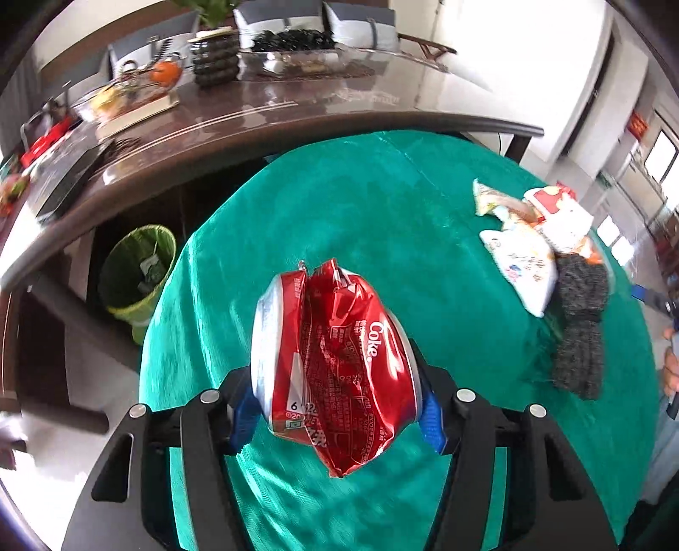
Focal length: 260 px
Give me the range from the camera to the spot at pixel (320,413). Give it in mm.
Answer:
About 80 millimeters from the camera.
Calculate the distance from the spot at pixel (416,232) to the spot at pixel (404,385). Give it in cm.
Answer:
I get 16.2 centimeters.
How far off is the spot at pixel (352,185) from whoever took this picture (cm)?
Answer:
24.0 centimeters or so.
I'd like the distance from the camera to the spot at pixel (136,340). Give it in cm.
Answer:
It's roughly 43.2 centimeters from the lens.
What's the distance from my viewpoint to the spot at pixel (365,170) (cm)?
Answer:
It's about 25.7 centimeters away.
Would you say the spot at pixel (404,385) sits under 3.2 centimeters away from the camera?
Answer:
no
